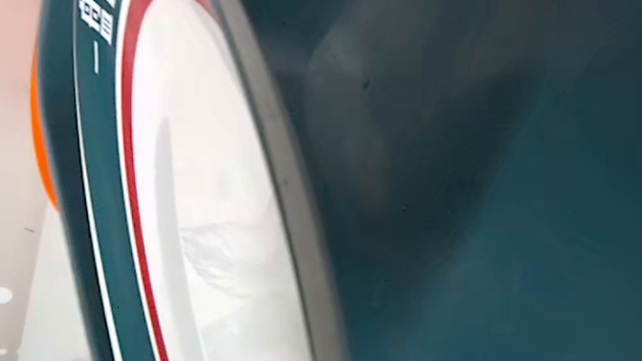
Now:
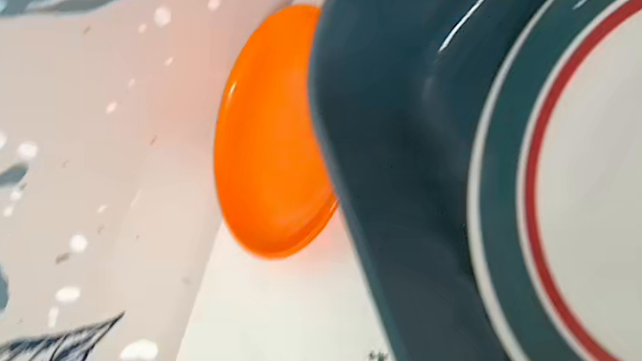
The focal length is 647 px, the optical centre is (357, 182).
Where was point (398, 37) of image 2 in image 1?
hidden
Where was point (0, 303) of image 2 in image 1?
out of view
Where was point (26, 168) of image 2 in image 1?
out of view
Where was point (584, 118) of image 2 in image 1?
hidden
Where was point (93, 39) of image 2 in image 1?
out of view
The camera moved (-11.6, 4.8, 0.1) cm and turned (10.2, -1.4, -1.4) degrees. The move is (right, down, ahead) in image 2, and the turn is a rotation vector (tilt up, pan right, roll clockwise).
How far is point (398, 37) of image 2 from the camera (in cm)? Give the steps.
In image 1: hidden, so can't triangulate
Estimated depth ≈ 30.6 cm
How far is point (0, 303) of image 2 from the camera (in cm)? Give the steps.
In image 1: out of view, so can't triangulate
Estimated depth ≈ 43.5 cm
